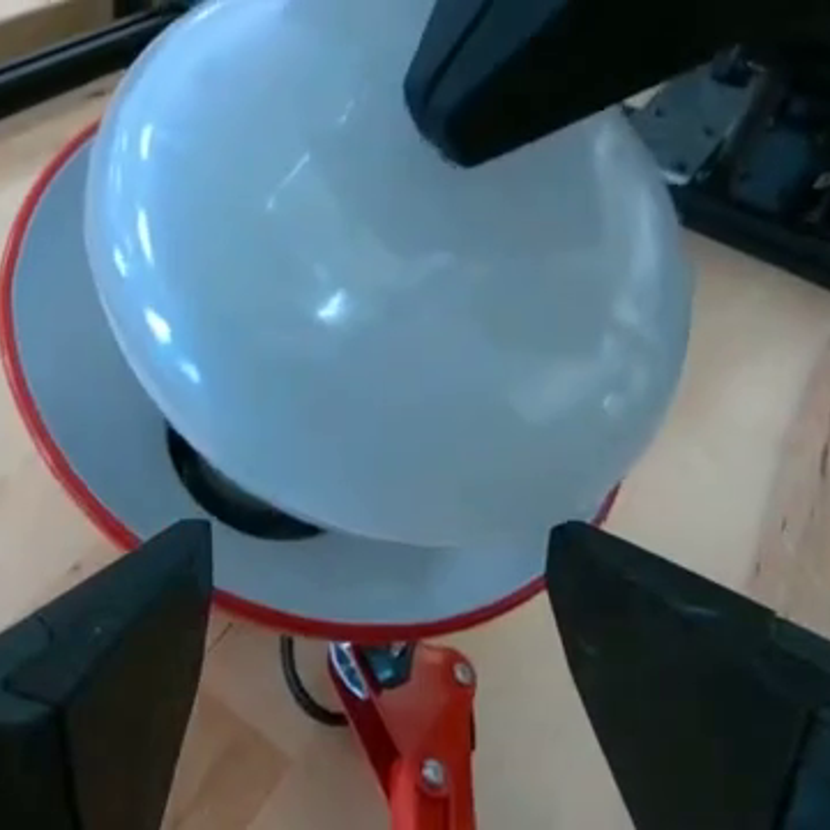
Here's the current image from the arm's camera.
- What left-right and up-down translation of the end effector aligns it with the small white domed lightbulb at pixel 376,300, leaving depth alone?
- Left 2 millimeters and up 37 millimeters.
